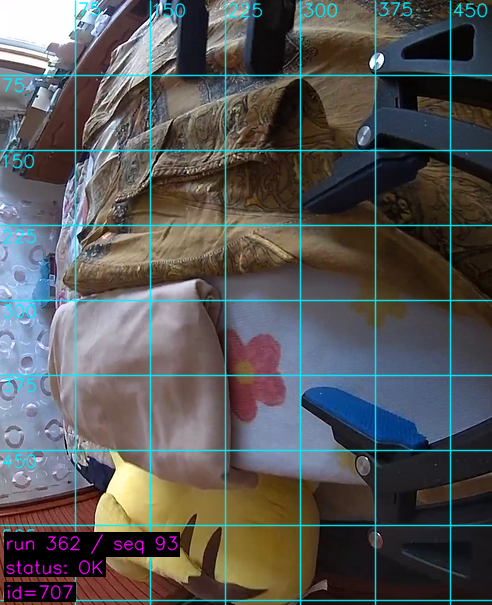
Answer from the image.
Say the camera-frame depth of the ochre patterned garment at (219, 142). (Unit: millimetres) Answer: 151 mm
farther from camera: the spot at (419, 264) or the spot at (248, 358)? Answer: the spot at (248, 358)
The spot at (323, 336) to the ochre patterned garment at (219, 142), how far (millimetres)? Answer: 125 mm
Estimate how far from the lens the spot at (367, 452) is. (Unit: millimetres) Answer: 72 mm
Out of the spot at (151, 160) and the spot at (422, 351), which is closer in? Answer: the spot at (422, 351)
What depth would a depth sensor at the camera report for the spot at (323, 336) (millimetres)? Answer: 126 mm
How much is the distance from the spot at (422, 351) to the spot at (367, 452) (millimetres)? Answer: 50 mm
